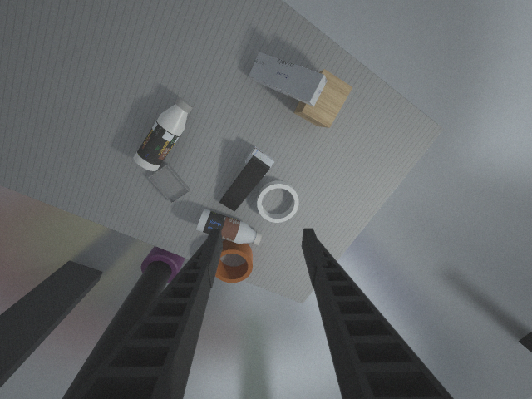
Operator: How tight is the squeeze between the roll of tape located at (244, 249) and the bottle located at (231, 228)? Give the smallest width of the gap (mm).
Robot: 8 millimeters
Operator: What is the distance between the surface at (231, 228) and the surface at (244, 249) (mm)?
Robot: 72 millimeters
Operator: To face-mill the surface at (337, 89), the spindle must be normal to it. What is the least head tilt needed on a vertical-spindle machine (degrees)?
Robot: 0°
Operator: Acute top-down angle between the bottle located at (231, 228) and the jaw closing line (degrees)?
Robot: 23°
